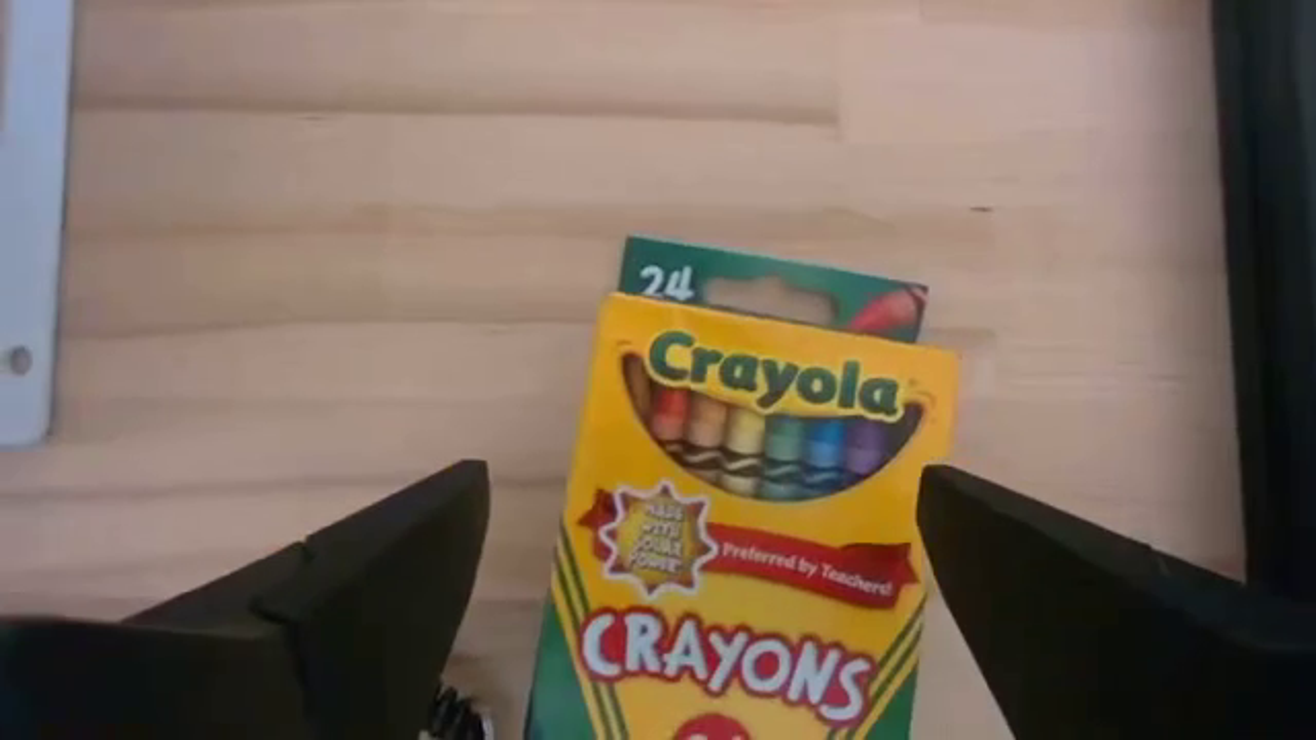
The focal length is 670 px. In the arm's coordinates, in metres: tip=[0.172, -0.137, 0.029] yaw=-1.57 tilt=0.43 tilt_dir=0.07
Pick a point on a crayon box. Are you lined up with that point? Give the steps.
Crayon box: at (733, 627)
Where the gripper would land: (712, 479)
Offset right in the picture ≈ 0.004 m
Offset up in the picture ≈ -0.027 m
Picture right, in the arm's axes = (cos(yaw), sin(yaw)) = (cos(-1.57), sin(-1.57)) = (0.001, -1.000)
Picture up, in the arm's axes = (-sin(yaw), cos(yaw)) = (1.000, 0.001)
Move = offset right * picture right + offset up * picture up = 0.004 * (0.001, -1.000) + (-0.027) * (1.000, 0.001) = (-0.027, -0.004) m
Target = tip + move = (0.172, -0.137) + (-0.027, -0.004) = (0.145, -0.141) m
Distance to move = sqrt((-0.027)^2 + (-0.004)^2) = 0.027 m
Lined up (within 0.02 m)? 0.027 >= 0.02, so no
